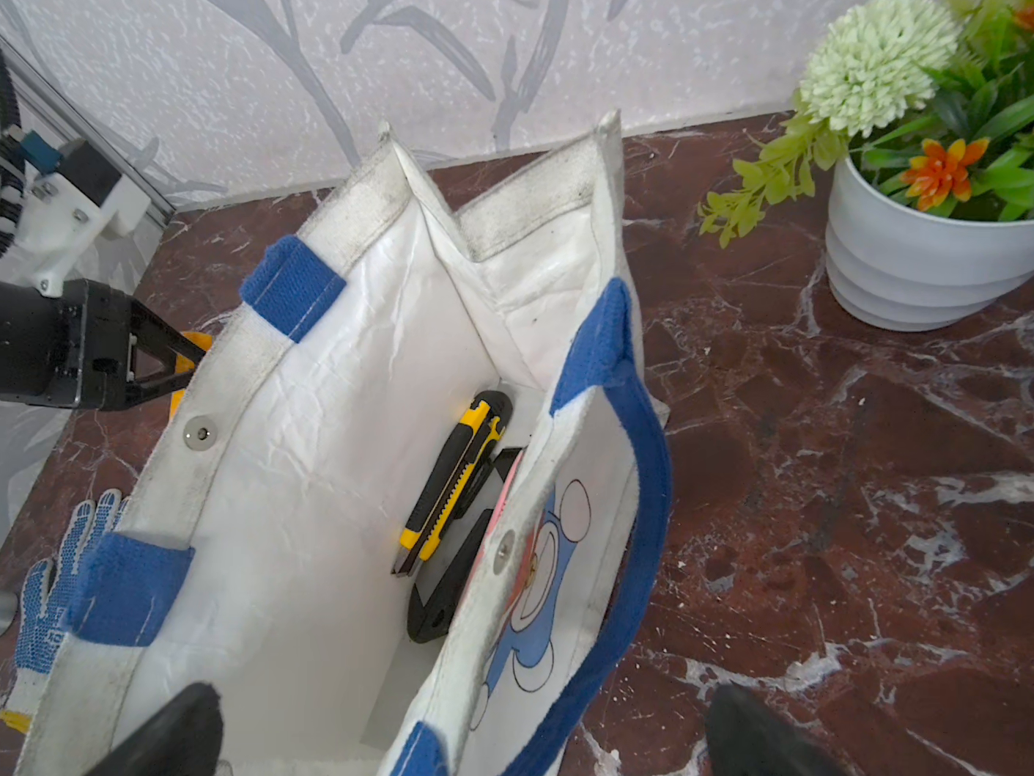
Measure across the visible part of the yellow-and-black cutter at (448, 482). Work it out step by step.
True span ~ 15.5 cm
Opposite edges: (398, 574), (499, 392)
Apparent span = sqrt((499 - 398)**2 + (574 - 392)**2) = 208 px
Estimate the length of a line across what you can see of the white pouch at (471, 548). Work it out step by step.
True span ~ 25.6 cm
Opposite edges: (178, 412), (637, 626)
Apparent span = sqrt((637 - 178)**2 + (626 - 412)**2) = 506 px
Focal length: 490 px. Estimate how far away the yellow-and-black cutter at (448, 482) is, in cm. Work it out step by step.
Distance = focal length * true span / apparent span = 490 * 15.5 / 208 = 36.5 cm
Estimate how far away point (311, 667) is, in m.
0.282
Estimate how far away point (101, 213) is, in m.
0.292
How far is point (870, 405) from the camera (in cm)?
33.4
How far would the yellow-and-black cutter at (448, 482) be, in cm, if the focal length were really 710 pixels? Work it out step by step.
Distance = focal length * true span / apparent span = 710 * 15.5 / 208 = 52.9 cm
